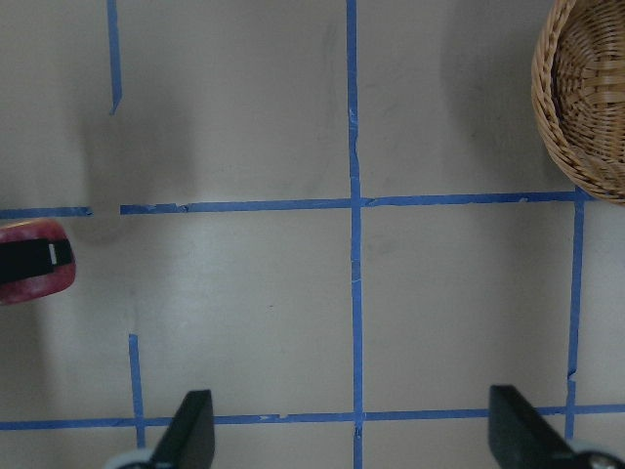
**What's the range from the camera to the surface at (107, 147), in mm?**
~470 mm.

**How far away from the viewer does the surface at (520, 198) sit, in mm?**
~477 mm.

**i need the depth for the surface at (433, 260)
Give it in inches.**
~19.1 in.

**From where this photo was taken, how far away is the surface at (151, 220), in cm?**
~47.9 cm.

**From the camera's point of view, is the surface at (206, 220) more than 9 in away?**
Yes.

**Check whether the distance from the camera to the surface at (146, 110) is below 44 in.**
Yes.

